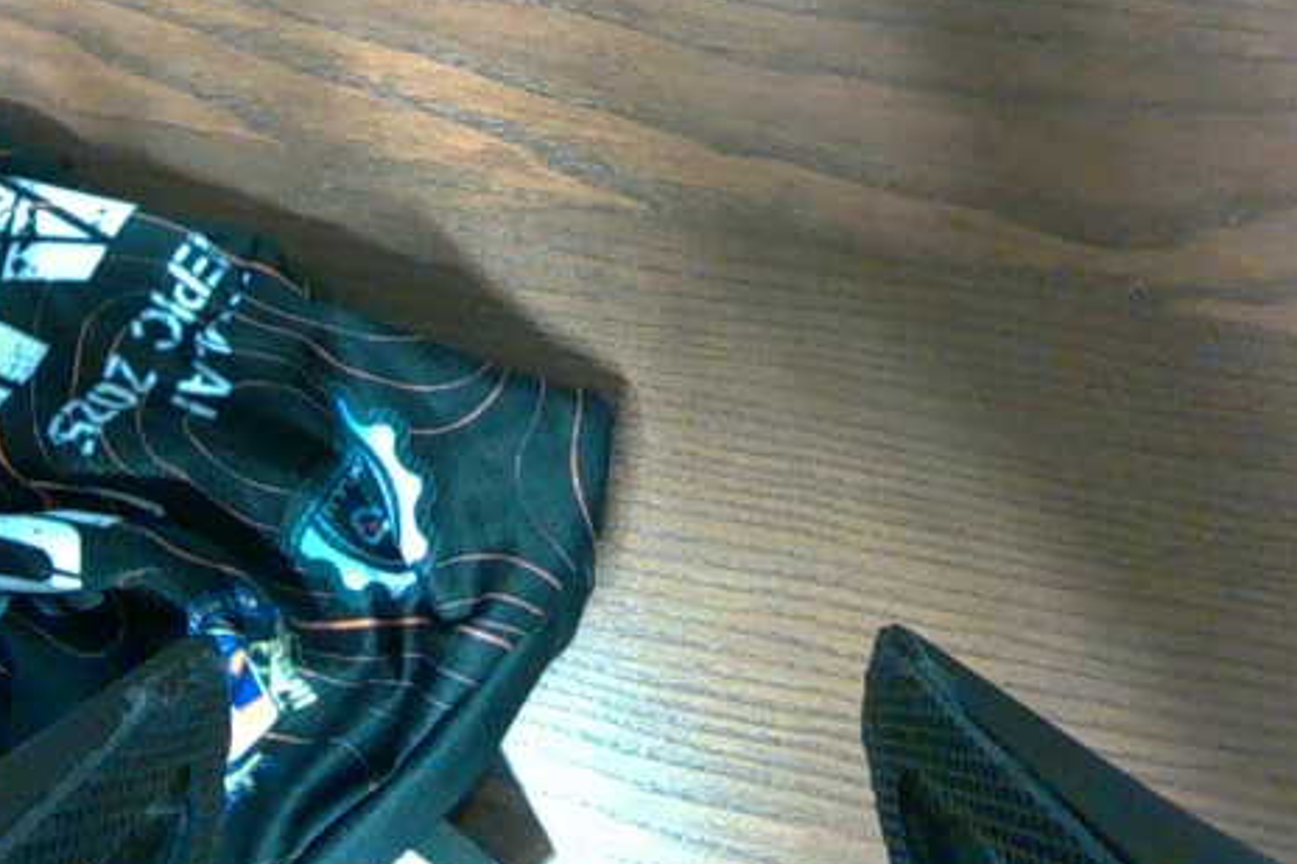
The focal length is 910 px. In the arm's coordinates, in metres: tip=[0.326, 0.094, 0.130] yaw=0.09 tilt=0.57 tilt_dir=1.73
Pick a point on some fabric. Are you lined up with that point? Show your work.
Fabric: pixel (40, 448)
Going straight down, the gripper lands at: (562, 598)
Gap right in the picture ≈ -0.122 m
Gap up in the picture ≈ 0.033 m
Picture right, in the arm's axes = (cos(yaw), sin(yaw)) = (cos(0.09), sin(0.09)) = (0.996, 0.090)
Picture up, in the arm's axes = (-sin(yaw), cos(yaw)) = (-0.090, 0.996)
Move = gap right × picture right + gap up × picture up = -0.122 × (0.996, 0.090) + 0.033 × (-0.090, 0.996) = (-0.124, 0.022) m
Target = tip + move = (0.326, 0.094) + (-0.124, 0.022) = (0.202, 0.116) m
Distance to move = √((-0.124)² + 0.022²) = 0.126 m
Lined up (within 0.02 m)? 0.126 ≥ 0.02, so no
